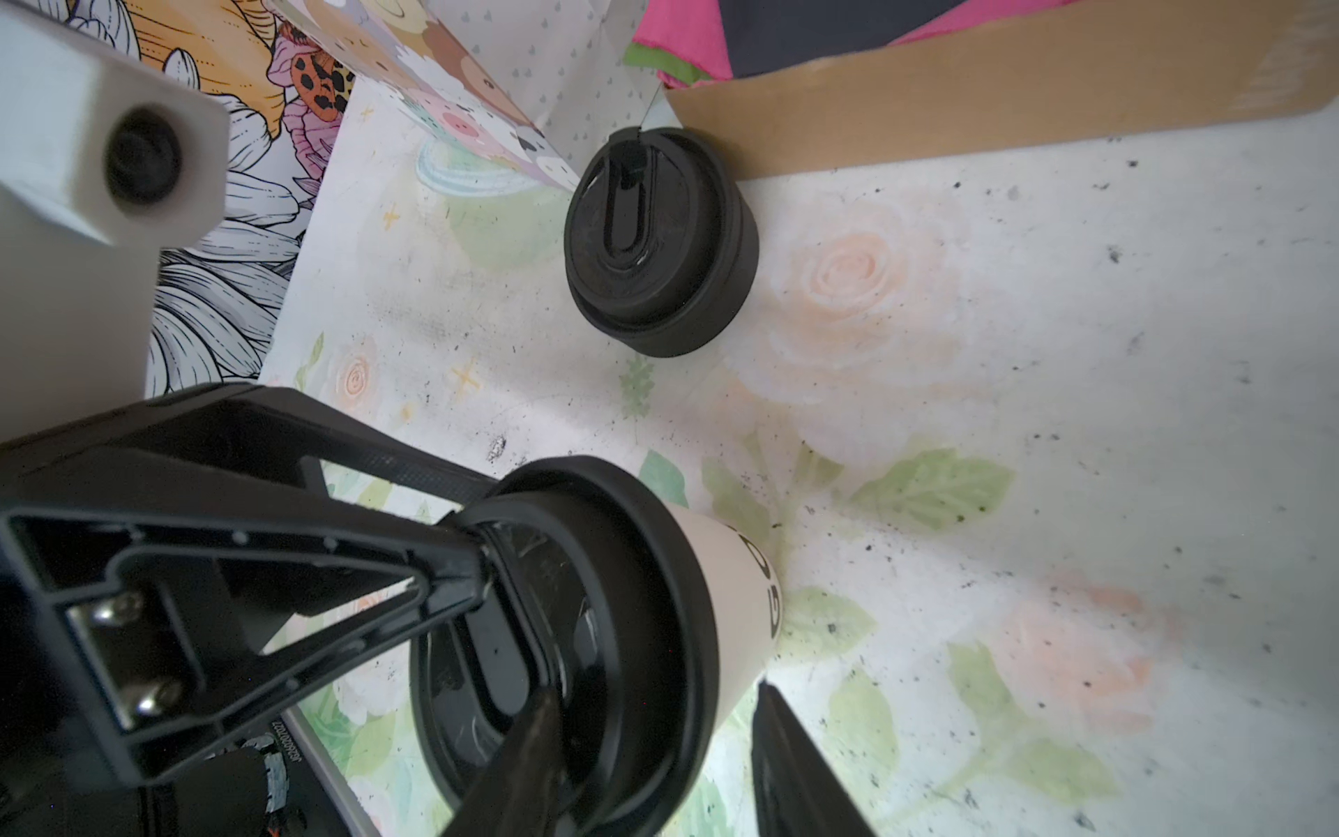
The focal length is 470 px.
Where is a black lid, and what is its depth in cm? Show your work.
Location: (662, 231)
Edge pixels: (575, 193), (749, 289)
Span in the image = sqrt((749 - 575)^2 + (289 - 193)^2) = 199 px
Real span: about 9.0 cm
Distance from the camera = focal length * real span / span in the image = 470 * 9.0 / 199 = 21.3 cm
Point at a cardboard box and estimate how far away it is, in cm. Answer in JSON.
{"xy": [1095, 68], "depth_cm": 14.1}
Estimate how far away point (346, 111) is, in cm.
46.1
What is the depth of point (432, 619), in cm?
11.5
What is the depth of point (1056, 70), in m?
0.145
